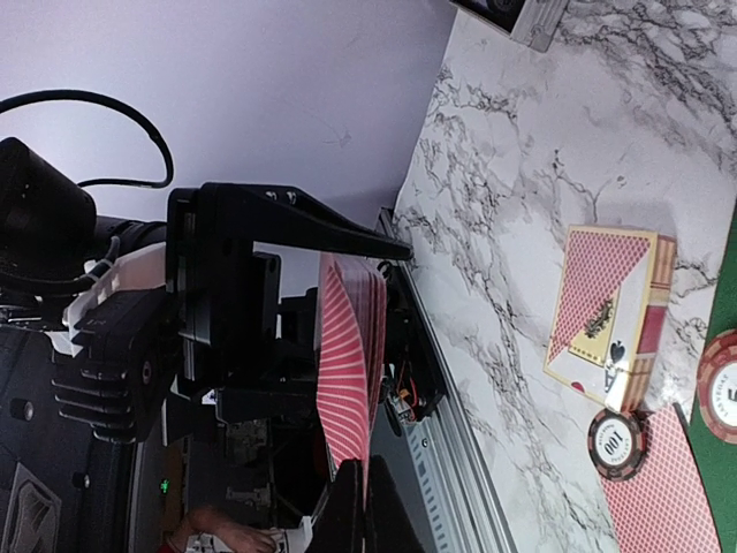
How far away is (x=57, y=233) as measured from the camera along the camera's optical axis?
150 mm

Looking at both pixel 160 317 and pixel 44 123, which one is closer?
pixel 160 317

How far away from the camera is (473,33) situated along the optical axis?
350 millimetres

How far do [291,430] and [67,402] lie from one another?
317.9 centimetres

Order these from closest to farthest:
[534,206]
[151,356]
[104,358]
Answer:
[104,358] < [151,356] < [534,206]

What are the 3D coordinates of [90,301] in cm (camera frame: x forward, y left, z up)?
(10.5, 8.5, -0.9)

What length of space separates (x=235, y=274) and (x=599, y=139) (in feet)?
0.731

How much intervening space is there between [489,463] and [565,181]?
0.225 metres

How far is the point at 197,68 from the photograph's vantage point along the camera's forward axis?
1.382 feet

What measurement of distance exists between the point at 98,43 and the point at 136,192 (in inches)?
9.02

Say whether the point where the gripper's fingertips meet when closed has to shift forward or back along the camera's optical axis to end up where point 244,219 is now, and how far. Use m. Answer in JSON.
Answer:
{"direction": "forward", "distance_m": 0.057}

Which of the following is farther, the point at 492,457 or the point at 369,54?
the point at 369,54

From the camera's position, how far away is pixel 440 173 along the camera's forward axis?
1.387 ft

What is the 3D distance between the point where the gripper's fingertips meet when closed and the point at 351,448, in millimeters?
10

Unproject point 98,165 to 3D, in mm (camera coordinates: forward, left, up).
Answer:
(474, 376, 156)

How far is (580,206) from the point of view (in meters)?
0.223

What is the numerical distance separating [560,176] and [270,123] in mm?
381

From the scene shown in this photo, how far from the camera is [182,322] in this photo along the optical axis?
0.534 feet

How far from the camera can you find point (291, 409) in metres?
0.170

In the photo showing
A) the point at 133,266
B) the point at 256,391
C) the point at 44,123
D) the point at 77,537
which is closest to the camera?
the point at 133,266

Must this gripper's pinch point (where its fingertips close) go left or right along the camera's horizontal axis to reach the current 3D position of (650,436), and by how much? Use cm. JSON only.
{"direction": "right", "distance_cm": 14.6}

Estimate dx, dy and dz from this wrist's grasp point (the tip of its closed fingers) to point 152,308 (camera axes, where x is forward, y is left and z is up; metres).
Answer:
(0.019, 0.066, 0.041)

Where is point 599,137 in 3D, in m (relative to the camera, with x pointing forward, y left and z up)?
(0.205, -0.149, 0.084)

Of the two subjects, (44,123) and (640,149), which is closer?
(640,149)

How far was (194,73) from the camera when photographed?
1.390 feet

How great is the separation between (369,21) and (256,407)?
45.0 centimetres

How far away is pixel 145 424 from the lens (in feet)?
0.324
